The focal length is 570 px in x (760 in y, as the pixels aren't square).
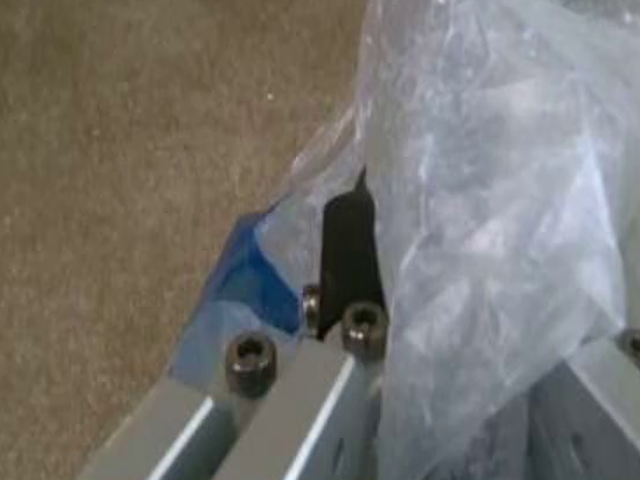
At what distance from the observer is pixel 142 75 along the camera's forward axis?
540 mm

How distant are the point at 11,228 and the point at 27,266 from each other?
2.9cm

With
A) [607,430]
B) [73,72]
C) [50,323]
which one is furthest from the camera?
[73,72]

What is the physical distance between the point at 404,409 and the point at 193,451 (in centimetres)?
3.4

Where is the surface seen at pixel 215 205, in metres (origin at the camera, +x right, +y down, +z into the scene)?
(-0.089, -0.023, 0.496)

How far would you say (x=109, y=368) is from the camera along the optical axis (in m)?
0.422

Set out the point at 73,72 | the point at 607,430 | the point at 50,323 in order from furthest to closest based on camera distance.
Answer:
the point at 73,72
the point at 50,323
the point at 607,430

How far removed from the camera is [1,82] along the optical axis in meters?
0.507

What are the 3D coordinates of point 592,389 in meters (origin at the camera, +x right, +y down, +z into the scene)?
(0.040, 0.016, 0.082)

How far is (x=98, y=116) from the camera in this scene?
1.678 feet

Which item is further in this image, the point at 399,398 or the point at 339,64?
the point at 339,64

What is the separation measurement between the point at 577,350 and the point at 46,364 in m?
0.404

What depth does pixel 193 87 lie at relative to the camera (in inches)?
21.52

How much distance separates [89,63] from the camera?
0.534 meters

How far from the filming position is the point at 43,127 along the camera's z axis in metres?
0.496

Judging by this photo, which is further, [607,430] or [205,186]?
[205,186]

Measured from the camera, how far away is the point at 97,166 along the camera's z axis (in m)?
0.489

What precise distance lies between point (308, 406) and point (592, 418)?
0.135 ft

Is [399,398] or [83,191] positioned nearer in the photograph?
[399,398]

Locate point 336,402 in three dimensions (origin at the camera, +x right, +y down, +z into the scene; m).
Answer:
(0.002, 0.017, 0.083)

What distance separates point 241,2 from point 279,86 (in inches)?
3.79

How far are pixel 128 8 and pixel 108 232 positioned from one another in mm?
201

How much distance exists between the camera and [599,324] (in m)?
0.090
